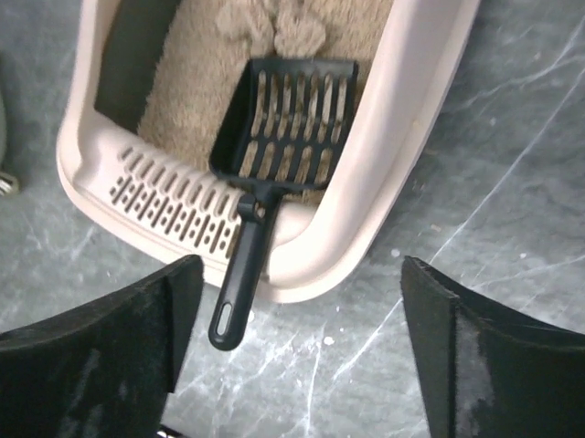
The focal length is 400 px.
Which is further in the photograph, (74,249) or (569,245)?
(74,249)

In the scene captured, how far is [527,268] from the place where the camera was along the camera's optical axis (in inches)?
11.62

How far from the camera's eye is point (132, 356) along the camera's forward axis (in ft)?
0.341

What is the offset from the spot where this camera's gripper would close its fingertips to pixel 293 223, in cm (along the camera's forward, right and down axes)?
(12.3, -0.2, -1.5)

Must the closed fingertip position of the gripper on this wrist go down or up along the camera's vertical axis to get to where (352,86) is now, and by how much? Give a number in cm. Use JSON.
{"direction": "up", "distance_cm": 12.1}

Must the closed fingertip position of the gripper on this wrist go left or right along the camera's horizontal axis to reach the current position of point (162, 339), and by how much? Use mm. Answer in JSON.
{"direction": "left", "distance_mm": 43}

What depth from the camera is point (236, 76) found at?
355 millimetres

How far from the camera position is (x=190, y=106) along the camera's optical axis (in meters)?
0.371

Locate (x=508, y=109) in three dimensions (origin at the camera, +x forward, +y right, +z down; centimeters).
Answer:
(30.3, 17.1, -8.7)

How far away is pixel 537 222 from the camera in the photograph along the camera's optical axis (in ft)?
0.965

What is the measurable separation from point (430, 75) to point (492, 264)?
6.05 inches

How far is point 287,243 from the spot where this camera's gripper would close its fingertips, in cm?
11.6

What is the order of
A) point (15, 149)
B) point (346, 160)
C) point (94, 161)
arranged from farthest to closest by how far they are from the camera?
point (15, 149) > point (94, 161) > point (346, 160)

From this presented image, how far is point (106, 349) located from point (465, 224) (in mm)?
285

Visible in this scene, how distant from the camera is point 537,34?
29.8 centimetres

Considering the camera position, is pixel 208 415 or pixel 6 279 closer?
pixel 208 415

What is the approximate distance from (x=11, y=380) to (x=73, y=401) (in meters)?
0.019

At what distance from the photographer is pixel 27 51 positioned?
45.4cm

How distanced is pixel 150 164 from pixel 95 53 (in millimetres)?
94

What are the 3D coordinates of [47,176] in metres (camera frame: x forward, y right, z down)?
(0.440, -0.263, -0.046)

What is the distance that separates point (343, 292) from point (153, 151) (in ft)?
0.644

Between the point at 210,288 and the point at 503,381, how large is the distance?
0.328 m

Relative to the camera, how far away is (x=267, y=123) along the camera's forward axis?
0.332m

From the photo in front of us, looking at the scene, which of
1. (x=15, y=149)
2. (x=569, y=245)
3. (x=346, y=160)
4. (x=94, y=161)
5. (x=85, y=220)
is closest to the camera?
(x=346, y=160)

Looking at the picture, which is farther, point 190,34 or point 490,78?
point 190,34

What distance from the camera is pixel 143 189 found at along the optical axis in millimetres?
313

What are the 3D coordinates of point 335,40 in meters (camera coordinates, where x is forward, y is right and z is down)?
(0.332, 0.037, -0.151)
